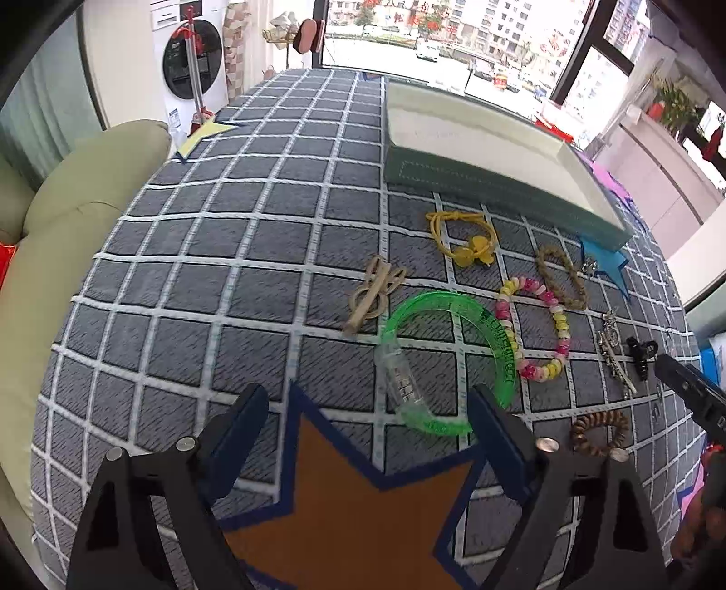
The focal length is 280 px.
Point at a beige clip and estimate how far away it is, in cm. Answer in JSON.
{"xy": [375, 293], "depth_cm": 15.1}
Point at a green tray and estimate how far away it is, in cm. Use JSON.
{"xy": [499, 186], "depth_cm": 19.0}
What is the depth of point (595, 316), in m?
0.176
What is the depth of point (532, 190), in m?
0.186
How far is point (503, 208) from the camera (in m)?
0.212
